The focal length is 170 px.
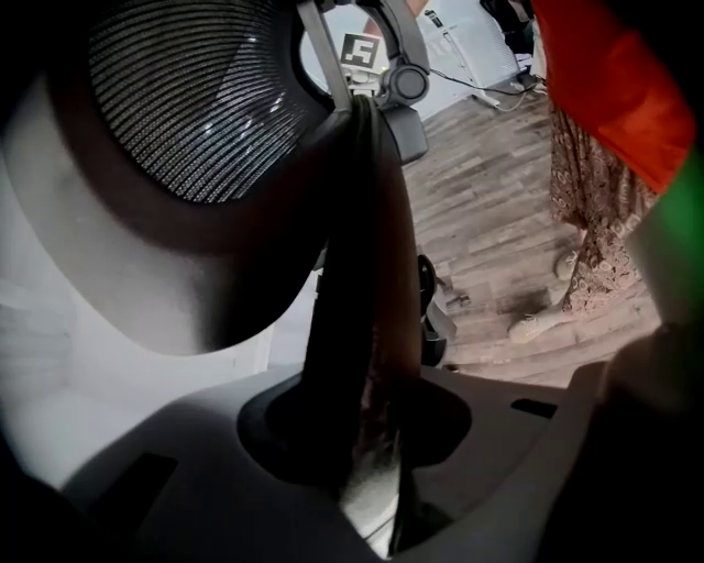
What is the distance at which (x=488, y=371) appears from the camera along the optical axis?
621 millimetres

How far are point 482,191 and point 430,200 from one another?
15.83 inches

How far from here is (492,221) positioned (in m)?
0.812

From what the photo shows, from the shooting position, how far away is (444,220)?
3.469 feet

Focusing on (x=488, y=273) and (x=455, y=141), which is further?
(x=455, y=141)

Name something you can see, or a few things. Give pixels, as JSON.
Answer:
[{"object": "mesh backrest", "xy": [186, 111]}]

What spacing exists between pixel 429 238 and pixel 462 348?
756 mm

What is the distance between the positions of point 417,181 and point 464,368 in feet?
5.008

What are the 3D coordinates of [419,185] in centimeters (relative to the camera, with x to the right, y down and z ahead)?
(60.8, -86.3, 132.2)

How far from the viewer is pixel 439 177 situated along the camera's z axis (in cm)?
118.6

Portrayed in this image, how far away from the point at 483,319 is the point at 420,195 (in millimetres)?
1098

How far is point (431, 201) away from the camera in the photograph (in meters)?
1.180

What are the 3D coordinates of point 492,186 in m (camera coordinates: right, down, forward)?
(0.954, -0.644, 0.843)

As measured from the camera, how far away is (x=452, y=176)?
1.093 metres

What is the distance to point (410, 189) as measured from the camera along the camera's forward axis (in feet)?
4.541

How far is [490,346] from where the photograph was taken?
65.8cm
